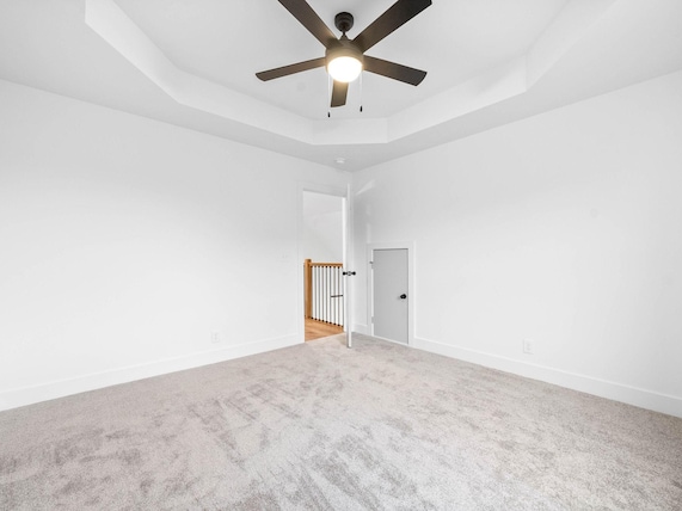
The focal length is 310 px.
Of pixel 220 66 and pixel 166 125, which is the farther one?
pixel 166 125

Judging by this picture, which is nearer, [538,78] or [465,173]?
[538,78]

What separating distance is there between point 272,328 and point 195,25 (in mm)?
2995

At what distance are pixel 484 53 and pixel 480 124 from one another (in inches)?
30.2

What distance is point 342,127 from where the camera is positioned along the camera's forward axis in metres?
3.53

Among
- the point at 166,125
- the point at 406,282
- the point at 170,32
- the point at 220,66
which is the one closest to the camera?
the point at 170,32

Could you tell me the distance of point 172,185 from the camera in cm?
308

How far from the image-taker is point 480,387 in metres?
2.67

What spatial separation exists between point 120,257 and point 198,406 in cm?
150

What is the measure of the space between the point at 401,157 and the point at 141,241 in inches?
122

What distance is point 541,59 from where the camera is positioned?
2.18 m

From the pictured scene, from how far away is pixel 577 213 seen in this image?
260cm

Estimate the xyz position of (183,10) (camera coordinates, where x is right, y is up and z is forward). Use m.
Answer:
(-0.99, 1.54, 1.94)

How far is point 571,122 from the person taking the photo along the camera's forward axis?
2613mm

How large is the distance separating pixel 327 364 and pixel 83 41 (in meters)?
3.13

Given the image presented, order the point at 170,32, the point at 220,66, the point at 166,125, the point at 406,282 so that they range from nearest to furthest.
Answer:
1. the point at 170,32
2. the point at 220,66
3. the point at 166,125
4. the point at 406,282

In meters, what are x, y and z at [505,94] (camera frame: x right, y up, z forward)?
(1.34, 1.31, 2.51)

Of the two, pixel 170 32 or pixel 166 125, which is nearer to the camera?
pixel 170 32

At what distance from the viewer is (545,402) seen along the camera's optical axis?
7.76 ft

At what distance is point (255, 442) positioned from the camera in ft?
6.20

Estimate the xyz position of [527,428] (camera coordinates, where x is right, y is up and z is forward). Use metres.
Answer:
(1.23, -1.13, 2.03)

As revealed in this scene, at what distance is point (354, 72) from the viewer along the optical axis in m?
1.94

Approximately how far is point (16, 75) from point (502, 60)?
3642 millimetres
